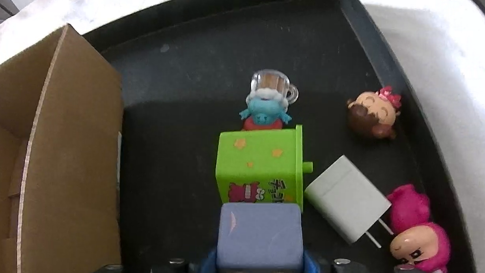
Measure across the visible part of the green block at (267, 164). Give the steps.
Physical size ≈ 5.5 cm
Edges: (217, 160), (312, 168)
Apparent size = √((312 - 217)² + (168 - 160)²) = 95 px
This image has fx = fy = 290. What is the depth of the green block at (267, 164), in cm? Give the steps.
Depth = focal length × physical size / apparent size = 290 × 5.5 / 95 = 16.8 cm
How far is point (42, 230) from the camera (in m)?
0.11
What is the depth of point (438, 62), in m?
0.22
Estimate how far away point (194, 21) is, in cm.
27.5
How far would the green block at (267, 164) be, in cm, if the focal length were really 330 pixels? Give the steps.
Depth = focal length × physical size / apparent size = 330 × 5.5 / 95 = 19.1 cm
